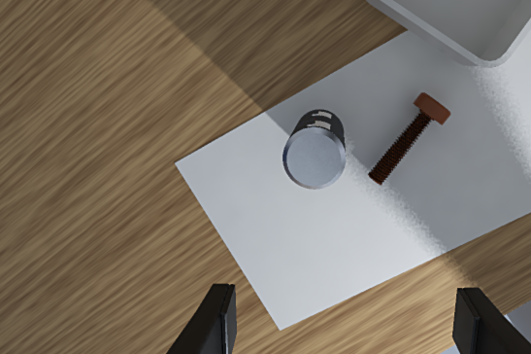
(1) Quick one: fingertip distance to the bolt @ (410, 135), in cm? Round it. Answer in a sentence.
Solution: The separation between the fingertips and the bolt @ (410, 135) measures 34 cm.
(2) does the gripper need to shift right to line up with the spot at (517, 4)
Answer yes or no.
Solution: Yes.
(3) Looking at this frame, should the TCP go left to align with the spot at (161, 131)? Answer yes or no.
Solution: Yes.
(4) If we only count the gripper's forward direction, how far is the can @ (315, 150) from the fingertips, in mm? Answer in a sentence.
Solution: Measured along the approach axis, the fingertips are short of the can @ (315, 150) by 226 mm.
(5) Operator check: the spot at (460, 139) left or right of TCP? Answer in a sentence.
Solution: Measured against the claw, the spot at (460, 139) lies right.
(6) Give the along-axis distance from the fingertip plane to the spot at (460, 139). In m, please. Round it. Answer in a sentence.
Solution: Looking down the gripper's axis, the fingertips are behind the spot at (460, 139) by 0.35 m.
